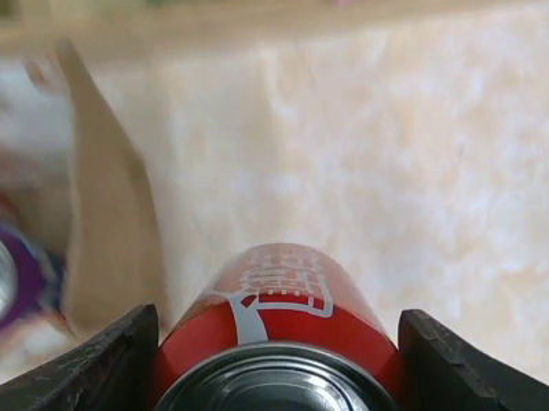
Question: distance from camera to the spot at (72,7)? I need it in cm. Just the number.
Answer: 42.3

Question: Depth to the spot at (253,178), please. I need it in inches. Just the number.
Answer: 15.6

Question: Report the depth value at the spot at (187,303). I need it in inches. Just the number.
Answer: 14.6

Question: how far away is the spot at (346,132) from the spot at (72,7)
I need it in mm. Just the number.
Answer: 227

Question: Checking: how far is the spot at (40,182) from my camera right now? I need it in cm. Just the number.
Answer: 38.9

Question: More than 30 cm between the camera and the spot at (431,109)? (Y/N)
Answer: Y.

